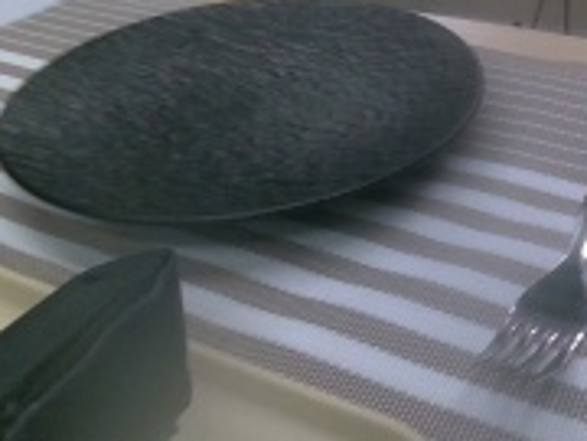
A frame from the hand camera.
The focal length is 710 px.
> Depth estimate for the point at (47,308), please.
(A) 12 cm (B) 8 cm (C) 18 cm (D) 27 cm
B
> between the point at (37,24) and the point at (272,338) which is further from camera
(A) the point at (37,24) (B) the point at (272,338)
A
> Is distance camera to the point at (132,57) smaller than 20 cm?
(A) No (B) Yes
A
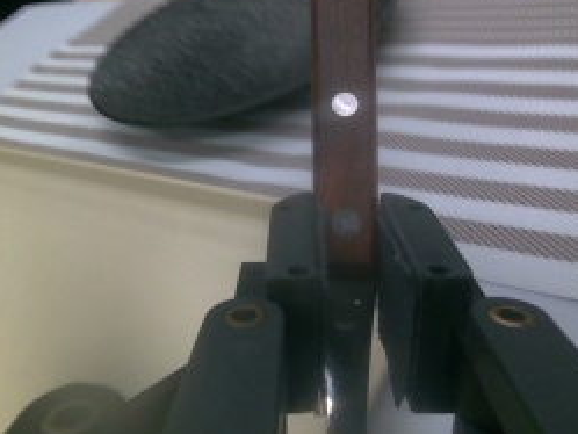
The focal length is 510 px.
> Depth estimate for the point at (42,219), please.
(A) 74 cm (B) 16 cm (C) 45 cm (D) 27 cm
D
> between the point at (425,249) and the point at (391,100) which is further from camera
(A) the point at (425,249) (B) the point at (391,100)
B
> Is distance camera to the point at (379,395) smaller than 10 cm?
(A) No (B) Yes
A
